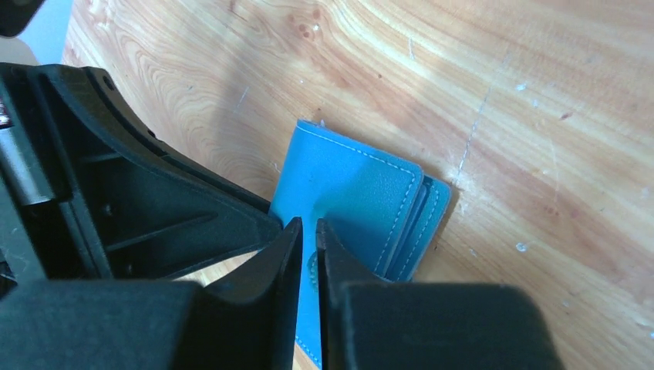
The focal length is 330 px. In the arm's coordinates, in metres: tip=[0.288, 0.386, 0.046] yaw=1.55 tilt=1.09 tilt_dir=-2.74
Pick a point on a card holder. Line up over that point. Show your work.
Card holder: at (348, 184)
Where the gripper would land: (321, 225)
Gap right in the picture ≈ 0.016 m
Gap up in the picture ≈ 0.018 m
Picture right, in the arm's axes = (cos(yaw), sin(yaw)) = (cos(1.55), sin(1.55)) = (0.021, 1.000)
Picture up, in the arm's axes = (-sin(yaw), cos(yaw)) = (-1.000, 0.021)
Move = gap right * picture right + gap up * picture up = 0.016 * (0.021, 1.000) + 0.018 * (-1.000, 0.021) = (-0.018, 0.016) m
New position = tip + move = (0.288, 0.386) + (-0.018, 0.016) = (0.270, 0.402) m
Length of the move = sqrt((-0.018)^2 + 0.016^2) = 0.024 m
Lined up before the move (within 0.02 m)? 0.024 >= 0.02, so no
